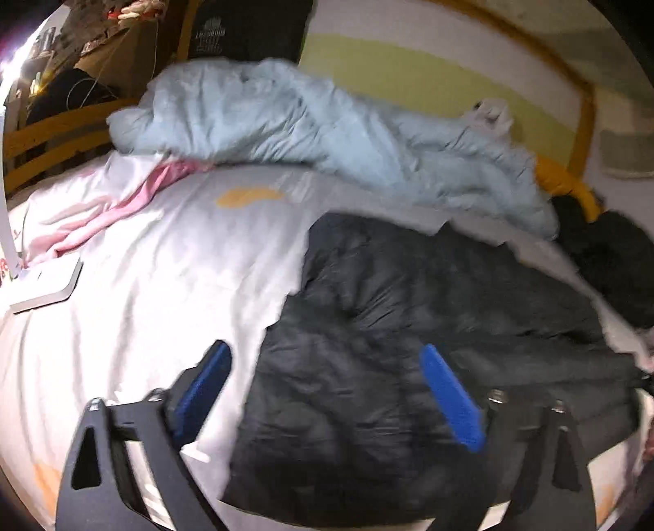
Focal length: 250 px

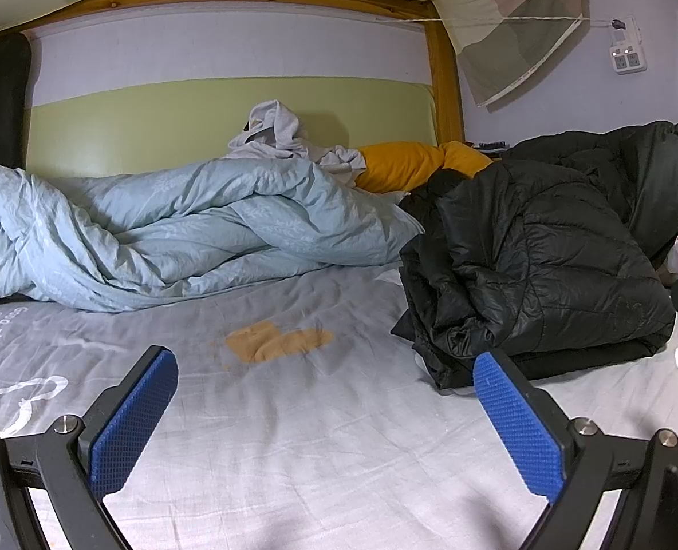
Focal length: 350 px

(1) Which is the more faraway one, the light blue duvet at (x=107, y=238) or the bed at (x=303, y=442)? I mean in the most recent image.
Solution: light blue duvet
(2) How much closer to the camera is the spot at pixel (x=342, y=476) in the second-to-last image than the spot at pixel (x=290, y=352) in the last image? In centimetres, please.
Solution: 29.8
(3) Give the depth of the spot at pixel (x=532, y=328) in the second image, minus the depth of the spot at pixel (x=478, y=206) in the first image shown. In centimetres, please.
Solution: -41.4
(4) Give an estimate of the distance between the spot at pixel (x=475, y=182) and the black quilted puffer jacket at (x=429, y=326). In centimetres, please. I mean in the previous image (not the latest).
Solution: 64.7
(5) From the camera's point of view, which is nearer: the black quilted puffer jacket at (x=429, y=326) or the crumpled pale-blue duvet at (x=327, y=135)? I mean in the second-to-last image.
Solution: black quilted puffer jacket
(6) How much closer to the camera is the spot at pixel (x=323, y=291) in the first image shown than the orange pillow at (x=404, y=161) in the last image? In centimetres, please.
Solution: 75.5
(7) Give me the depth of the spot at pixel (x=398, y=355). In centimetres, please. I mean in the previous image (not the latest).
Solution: 15.1
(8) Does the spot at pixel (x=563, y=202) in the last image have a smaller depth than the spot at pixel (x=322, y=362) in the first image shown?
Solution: no
